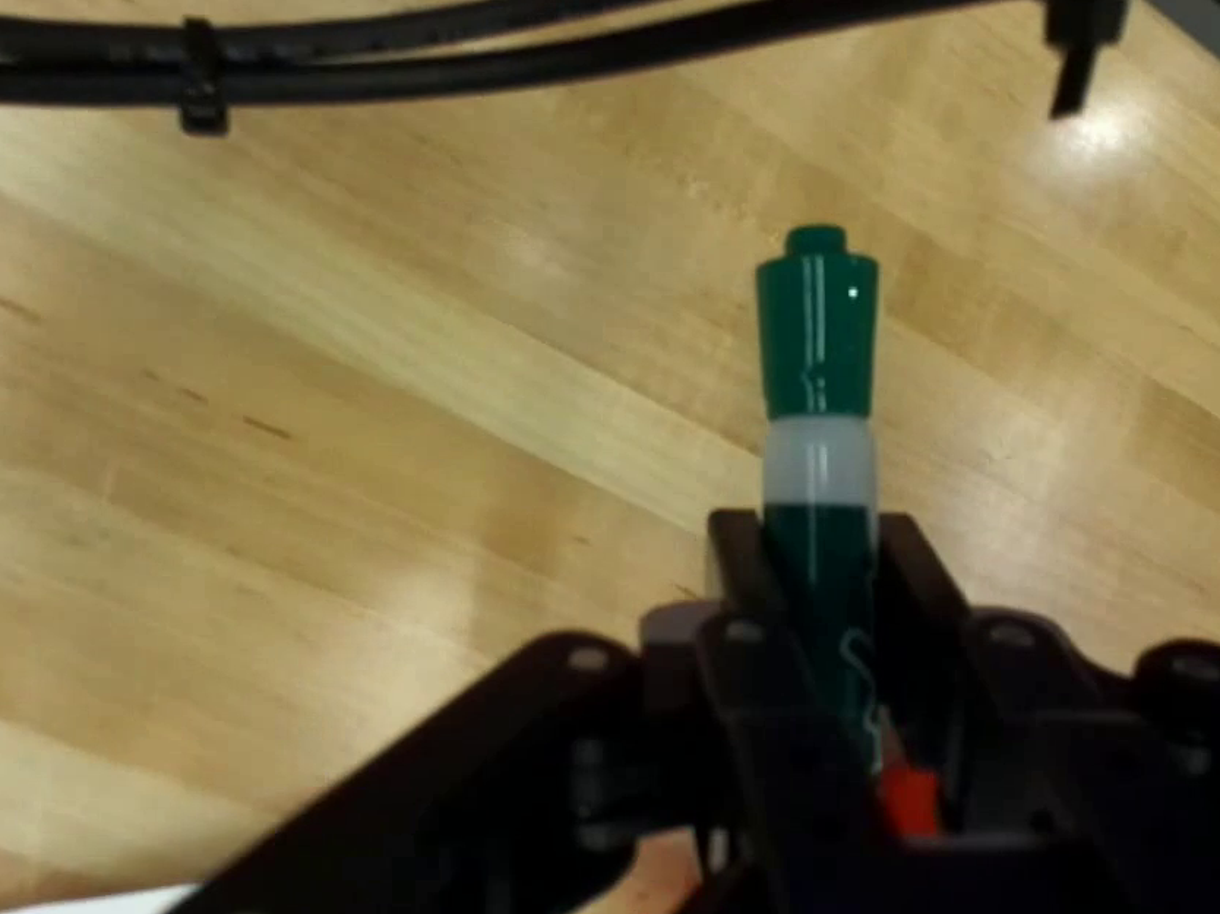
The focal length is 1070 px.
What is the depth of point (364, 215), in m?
0.258
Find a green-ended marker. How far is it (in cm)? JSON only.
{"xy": [818, 285], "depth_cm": 15.4}
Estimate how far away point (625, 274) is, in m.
0.278
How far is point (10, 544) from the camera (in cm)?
24.0
